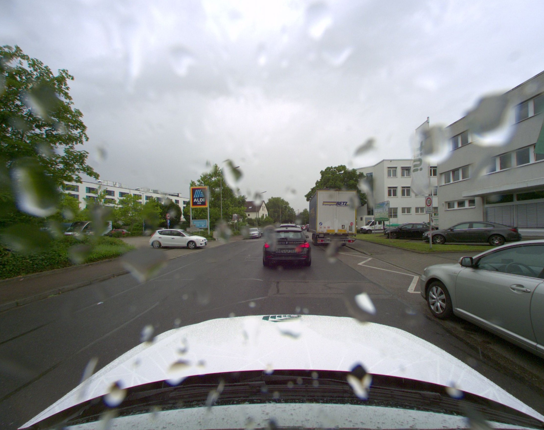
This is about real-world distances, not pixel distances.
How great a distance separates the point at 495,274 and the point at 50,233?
13.4 meters

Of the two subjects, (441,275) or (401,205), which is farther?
(401,205)

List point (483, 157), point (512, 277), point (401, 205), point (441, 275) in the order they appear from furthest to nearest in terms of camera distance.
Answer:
point (401, 205) → point (483, 157) → point (441, 275) → point (512, 277)

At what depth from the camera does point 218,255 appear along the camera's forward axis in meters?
13.5

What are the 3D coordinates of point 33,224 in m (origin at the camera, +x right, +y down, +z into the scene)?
(-8.75, 0.37, 9.03)

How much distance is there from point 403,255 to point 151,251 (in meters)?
15.1

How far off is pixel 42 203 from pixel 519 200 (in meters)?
31.3

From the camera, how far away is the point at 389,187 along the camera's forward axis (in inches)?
1736

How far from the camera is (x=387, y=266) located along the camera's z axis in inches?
351

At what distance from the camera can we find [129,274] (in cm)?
890

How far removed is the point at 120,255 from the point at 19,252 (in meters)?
4.60

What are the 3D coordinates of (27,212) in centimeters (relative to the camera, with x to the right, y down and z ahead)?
(-876, -8, 883)

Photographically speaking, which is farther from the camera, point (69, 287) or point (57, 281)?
point (57, 281)

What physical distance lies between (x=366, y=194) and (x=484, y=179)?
25.4 metres

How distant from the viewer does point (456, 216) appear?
86.1 feet

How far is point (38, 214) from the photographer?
8.55m

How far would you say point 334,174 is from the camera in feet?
156

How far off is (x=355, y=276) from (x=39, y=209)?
11224 millimetres

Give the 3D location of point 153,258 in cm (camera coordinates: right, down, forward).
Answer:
(-635, 231, 1298)

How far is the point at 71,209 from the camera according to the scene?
101 ft

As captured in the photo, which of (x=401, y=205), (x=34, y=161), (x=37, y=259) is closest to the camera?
(x=37, y=259)

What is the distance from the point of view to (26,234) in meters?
8.66

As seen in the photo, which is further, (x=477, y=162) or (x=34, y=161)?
(x=477, y=162)
